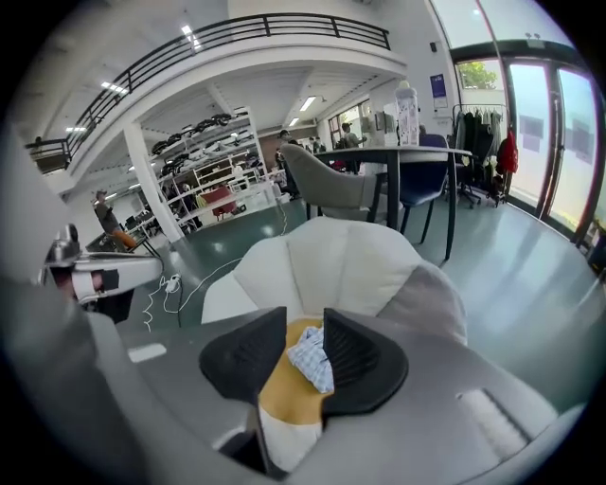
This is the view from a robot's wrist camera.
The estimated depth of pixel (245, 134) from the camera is 1.83 m.
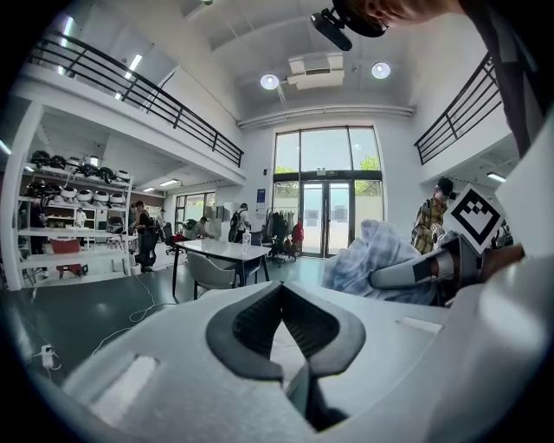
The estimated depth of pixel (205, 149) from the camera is 2.33 m.
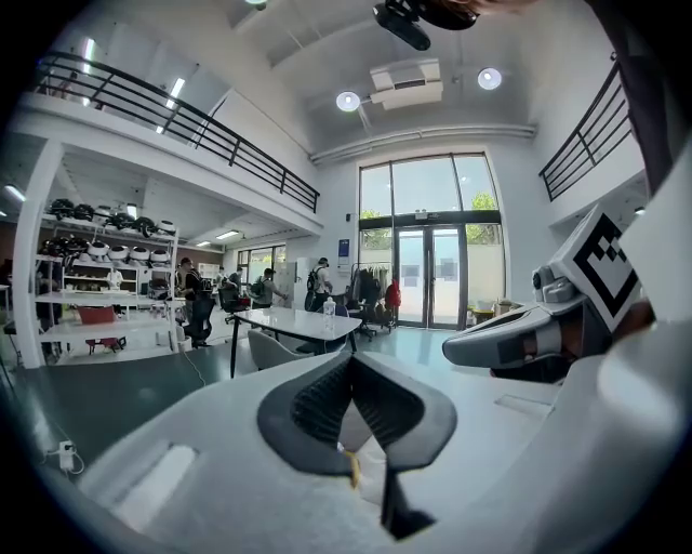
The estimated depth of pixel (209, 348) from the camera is 1.83 m.
